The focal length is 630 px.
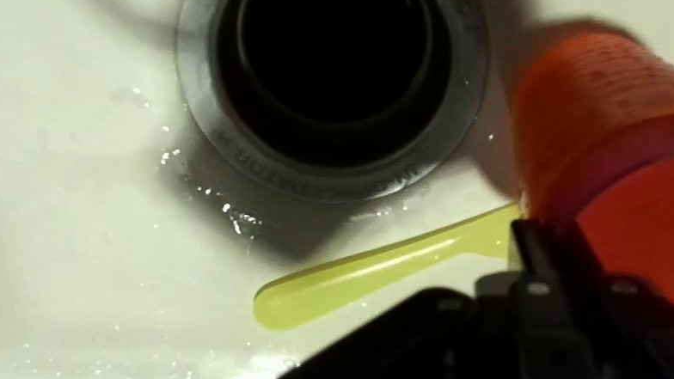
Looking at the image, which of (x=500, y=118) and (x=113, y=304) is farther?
(x=113, y=304)

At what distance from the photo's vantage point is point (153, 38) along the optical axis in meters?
0.230

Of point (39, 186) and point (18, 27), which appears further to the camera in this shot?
point (39, 186)

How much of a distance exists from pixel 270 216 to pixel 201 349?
0.230ft

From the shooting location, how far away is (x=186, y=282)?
271 millimetres

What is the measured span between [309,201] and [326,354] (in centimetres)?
15.5

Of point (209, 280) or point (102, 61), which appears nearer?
point (102, 61)

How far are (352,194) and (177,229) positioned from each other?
0.070 metres

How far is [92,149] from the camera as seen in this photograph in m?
0.246

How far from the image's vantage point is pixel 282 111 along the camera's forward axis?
0.252 meters

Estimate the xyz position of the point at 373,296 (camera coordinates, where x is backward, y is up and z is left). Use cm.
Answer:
(-27.5, -4.7, -1.6)

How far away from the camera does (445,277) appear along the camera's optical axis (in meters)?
0.273

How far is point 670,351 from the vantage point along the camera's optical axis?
0.301 feet

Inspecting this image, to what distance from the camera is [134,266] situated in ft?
0.875

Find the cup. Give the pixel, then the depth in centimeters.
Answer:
[646, 135], 14.4 centimeters

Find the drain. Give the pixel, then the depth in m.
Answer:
(331, 48), 0.244 m

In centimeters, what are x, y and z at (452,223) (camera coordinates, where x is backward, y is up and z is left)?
(-26.5, -1.5, -4.9)

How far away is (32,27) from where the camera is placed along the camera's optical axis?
226 millimetres

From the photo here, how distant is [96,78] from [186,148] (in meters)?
0.038
